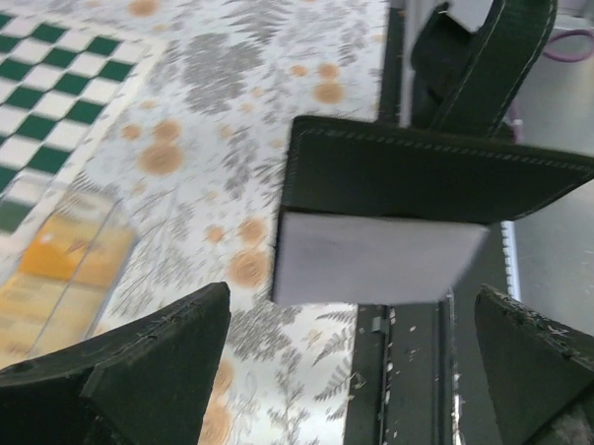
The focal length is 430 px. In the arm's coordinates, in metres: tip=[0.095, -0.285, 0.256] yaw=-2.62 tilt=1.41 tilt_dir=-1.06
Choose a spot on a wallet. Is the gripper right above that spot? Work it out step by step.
Wallet: pixel (429, 172)
Spot straight below the gripper: (326, 410)
Error right in the image ≈ 0.025 m
Error up in the image ≈ 0.031 m
Image right, in the arm's axes = (cos(yaw), sin(yaw)) = (cos(-2.62), sin(-2.62)) = (-0.867, -0.498)
Image up, in the arm's axes = (-sin(yaw), cos(yaw)) = (0.498, -0.867)
Move = error right × image right + error up × image up = 0.025 × (-0.867, -0.498) + 0.031 × (0.498, -0.867) = (-0.006, -0.039) m
Target = tip + move = (0.095, -0.285) + (-0.006, -0.039) = (0.089, -0.324) m
Length of the move = √((-0.006)² + (-0.039)²) = 0.039 m
Lined up (within 0.02 m)? 0.039 ≥ 0.02, so no
